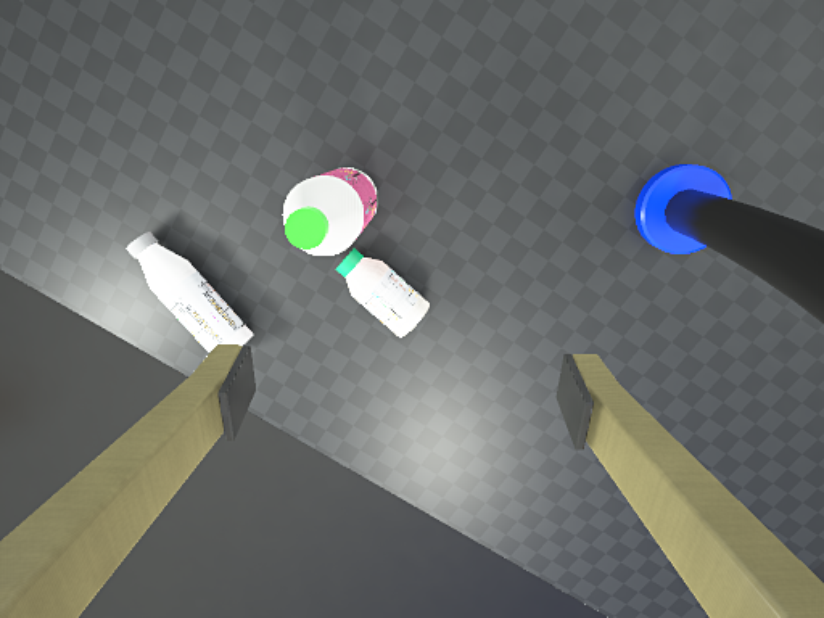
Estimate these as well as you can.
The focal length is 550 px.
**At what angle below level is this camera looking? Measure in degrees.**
72

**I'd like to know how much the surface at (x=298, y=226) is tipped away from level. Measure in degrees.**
0

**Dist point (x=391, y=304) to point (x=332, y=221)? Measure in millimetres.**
164

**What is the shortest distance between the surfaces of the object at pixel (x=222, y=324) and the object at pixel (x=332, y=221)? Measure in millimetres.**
144

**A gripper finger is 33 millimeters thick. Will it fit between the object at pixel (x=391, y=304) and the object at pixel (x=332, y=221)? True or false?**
False

